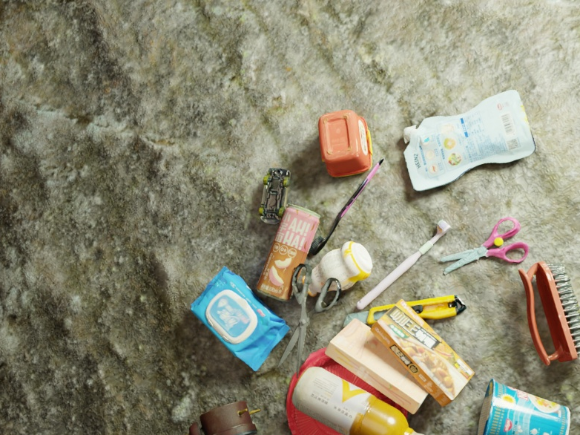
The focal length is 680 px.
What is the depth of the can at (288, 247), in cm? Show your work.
Edges: (305, 208), (271, 297)
Physical size across the view ≈ 14.9 cm
Size in the image = √((305 - 271)² + (297 - 208)²) = 95 px
Distance from the camera = focal length · physical size / size in the image = 680 · 14.9 / 95 = 106.7 cm
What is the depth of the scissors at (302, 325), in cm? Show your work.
Edges: (331, 277), (296, 371)
Physical size across the view ≈ 15.1 cm
Size in the image = √((331 - 296)² + (371 - 277)²) = 100 px
Distance from the camera = focal length · physical size / size in the image = 680 · 15.1 / 100 = 102.7 cm
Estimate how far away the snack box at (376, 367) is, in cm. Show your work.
Edges: (337, 334), (427, 396)
Physical size across the view ≈ 16.1 cm
Size in the image = √((427 - 337)² + (396 - 334)²) = 109 px
Distance from the camera = focal length · physical size / size in the image = 680 · 16.1 / 109 = 100.4 cm
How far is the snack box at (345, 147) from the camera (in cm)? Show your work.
Edges: (345, 109), (345, 176)
Physical size across the view ≈ 10.4 cm
Size in the image = 176 - 109 = 67 px
Distance from the camera = focal length · physical size / size in the image = 680 · 10.4 / 67 = 105.6 cm
